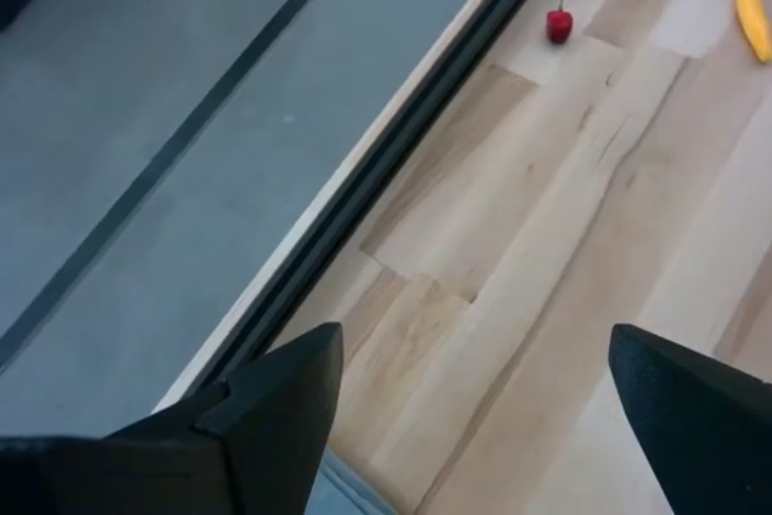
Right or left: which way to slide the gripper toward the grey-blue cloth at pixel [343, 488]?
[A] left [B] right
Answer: [A] left
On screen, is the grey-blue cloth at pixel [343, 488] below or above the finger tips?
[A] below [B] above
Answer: [A] below
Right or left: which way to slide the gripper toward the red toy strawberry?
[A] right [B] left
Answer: [A] right
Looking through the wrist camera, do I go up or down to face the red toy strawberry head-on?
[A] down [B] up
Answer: [B] up
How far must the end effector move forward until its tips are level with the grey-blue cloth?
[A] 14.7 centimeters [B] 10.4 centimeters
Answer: [B] 10.4 centimeters
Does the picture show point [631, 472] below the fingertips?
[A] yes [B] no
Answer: [A] yes
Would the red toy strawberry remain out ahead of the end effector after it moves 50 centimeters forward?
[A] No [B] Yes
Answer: [A] No
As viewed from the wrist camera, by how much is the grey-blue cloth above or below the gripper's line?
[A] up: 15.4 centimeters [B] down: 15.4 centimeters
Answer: [B] down: 15.4 centimeters
